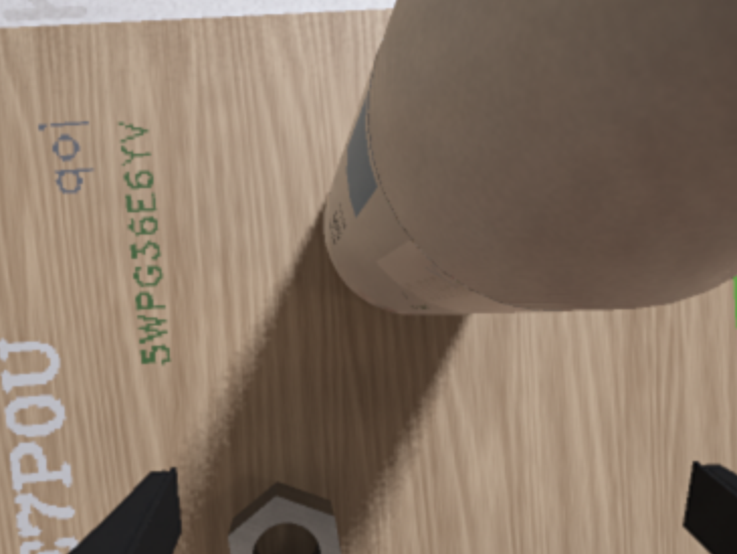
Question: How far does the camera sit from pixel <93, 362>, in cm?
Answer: 15.3 cm

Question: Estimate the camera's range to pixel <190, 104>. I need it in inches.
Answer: 6.3 in

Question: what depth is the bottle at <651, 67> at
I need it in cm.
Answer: 3.9 cm

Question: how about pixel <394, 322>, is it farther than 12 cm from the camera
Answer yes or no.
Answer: Yes

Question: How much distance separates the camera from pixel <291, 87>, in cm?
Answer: 16.4 cm

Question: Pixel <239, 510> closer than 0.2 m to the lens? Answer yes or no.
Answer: Yes

